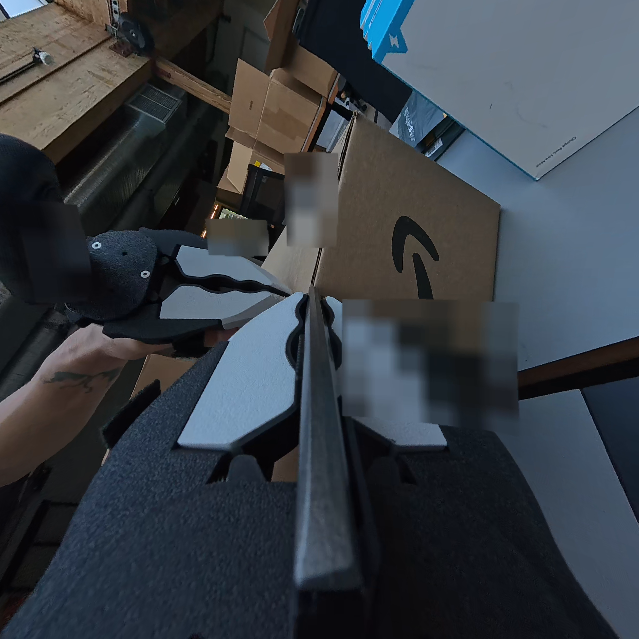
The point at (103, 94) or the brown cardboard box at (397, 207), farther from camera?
point at (103, 94)

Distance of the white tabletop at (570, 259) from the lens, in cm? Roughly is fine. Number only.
19

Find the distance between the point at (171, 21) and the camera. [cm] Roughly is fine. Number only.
439

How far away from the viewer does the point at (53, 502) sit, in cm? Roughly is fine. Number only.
396

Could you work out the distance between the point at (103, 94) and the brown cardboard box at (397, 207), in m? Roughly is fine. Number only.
4.62

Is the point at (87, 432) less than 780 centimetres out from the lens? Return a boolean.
true

